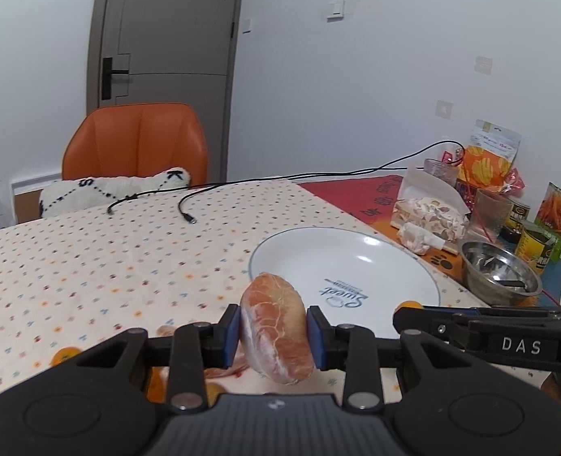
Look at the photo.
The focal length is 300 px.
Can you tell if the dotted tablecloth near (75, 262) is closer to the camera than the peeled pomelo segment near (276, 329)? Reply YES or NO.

NO

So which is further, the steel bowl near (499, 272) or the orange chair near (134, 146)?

the orange chair

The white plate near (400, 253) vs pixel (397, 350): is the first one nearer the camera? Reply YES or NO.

NO

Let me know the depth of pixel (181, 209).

504 mm

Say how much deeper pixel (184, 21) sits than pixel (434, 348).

1297 mm

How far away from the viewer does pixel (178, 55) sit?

1459 mm

